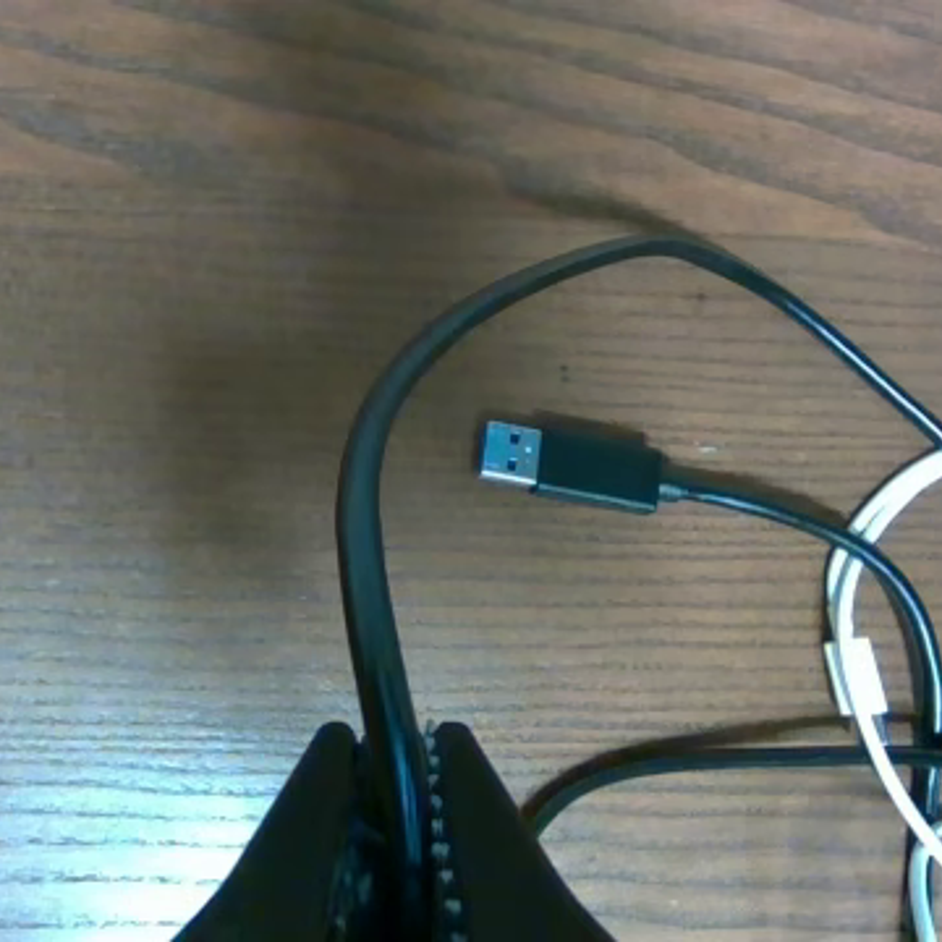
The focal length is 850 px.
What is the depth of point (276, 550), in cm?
17.6
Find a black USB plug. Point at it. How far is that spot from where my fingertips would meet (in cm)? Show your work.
Where the fingertips would meet: at (387, 772), depth ~ 9.5 cm
Black USB plug: at (556, 461), depth ~ 18.4 cm
Forward = object depth - fingertip depth = 18.4 - 9.5 = 8.9 cm
Right of the fingertips ~ 3.5 cm
Down from the fingertips ~ -3.6 cm
Straight-line distance = sqrt(forward**2 + right**2 + down**2) = sqrt(8.9**2 + 3.5**2 + (-3.6)**2) = 10.2 cm
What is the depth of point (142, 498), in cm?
17.2
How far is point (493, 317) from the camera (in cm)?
18.8
